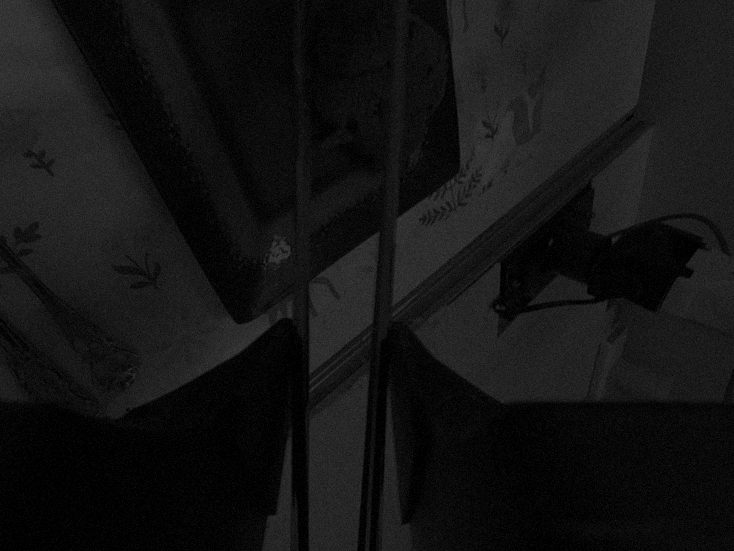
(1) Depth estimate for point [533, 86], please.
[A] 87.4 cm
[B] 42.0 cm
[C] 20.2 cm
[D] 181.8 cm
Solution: [B]
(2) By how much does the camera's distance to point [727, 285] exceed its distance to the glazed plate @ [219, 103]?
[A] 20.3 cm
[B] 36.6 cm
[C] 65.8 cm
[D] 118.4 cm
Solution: [A]
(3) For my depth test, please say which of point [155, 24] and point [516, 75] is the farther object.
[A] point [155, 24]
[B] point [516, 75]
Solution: [B]
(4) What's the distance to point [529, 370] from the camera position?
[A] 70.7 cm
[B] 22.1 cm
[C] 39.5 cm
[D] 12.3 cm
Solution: [A]
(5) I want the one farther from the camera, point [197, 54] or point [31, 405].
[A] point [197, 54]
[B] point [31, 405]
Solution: [A]
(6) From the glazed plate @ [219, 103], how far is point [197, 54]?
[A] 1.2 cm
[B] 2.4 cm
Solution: [B]
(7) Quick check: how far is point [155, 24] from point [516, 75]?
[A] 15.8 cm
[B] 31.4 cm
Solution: [B]
